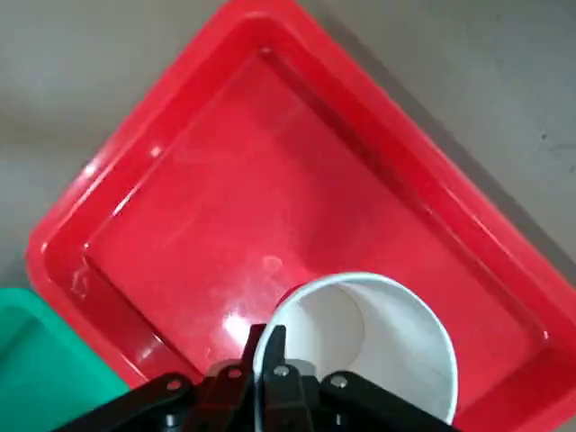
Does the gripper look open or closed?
The gripper looks nearly closed, with its fingers close together at the cup's wall.
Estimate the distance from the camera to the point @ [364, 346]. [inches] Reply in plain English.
I'd estimate 7.4 inches.
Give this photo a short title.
Robot gripper above a tray
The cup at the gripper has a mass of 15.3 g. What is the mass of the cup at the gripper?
15.3 g
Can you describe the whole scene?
A shiny red tray lies at an angle on a grey surface. A black gripper reaches in from the bottom edge, with a white-lined cup at its fingers. Part of a green container or tray shows in the lower left corner.
